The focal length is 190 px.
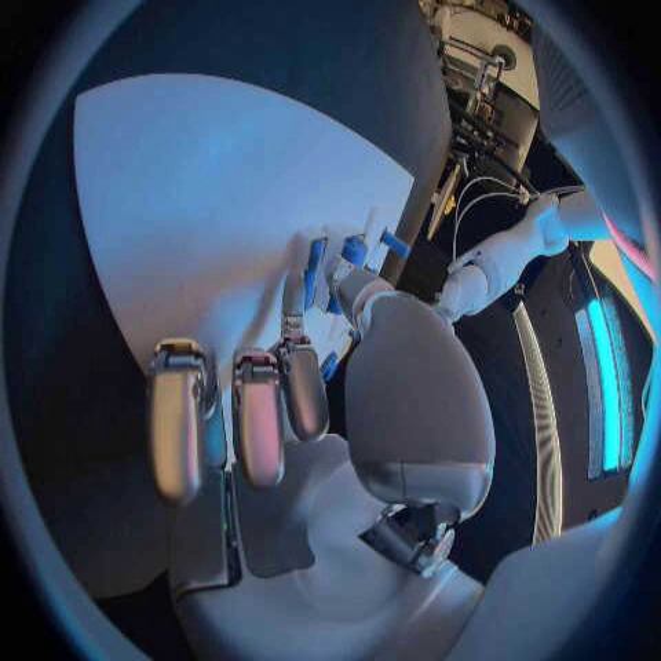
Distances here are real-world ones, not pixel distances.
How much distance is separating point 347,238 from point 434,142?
1.179 ft

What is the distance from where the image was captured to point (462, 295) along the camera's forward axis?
325 mm

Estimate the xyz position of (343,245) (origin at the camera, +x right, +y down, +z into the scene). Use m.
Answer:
(0.015, -0.055, 0.147)

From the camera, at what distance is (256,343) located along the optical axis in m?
0.146

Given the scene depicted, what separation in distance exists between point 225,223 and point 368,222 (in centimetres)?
17.5

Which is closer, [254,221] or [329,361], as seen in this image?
[254,221]

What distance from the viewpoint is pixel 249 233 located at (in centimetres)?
9.2

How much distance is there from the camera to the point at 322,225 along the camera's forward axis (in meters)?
0.142

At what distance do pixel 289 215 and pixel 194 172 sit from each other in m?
0.064

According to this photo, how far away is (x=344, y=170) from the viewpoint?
0.416 feet

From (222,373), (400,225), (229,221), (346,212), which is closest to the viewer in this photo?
(229,221)

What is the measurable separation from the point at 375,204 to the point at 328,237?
108 mm

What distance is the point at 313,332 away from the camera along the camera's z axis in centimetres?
23.8

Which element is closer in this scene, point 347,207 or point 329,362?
point 347,207

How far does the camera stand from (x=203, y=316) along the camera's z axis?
0.090m

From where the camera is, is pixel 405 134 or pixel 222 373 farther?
pixel 405 134

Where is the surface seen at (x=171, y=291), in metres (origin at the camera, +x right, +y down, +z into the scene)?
(-0.072, -0.014, 0.068)

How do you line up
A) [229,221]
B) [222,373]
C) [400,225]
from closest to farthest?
[229,221]
[222,373]
[400,225]

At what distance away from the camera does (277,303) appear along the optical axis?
0.477 ft

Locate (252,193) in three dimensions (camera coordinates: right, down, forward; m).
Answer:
(-0.037, -0.056, 0.081)

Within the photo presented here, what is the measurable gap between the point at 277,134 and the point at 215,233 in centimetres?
5.1

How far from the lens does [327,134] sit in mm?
95

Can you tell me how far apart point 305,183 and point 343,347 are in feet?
1.163
